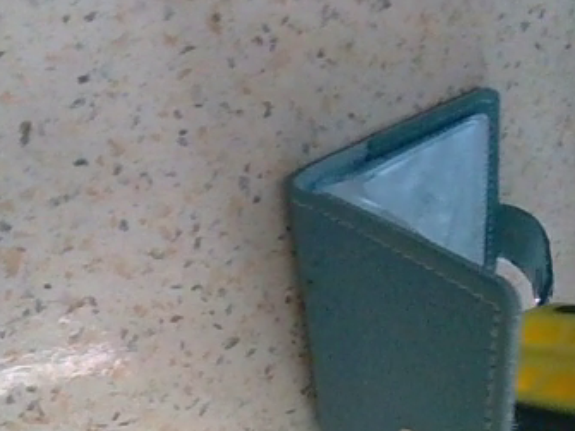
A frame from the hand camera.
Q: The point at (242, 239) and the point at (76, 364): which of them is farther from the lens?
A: point at (242, 239)
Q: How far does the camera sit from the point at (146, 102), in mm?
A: 136
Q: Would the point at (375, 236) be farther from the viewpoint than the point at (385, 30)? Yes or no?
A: No.
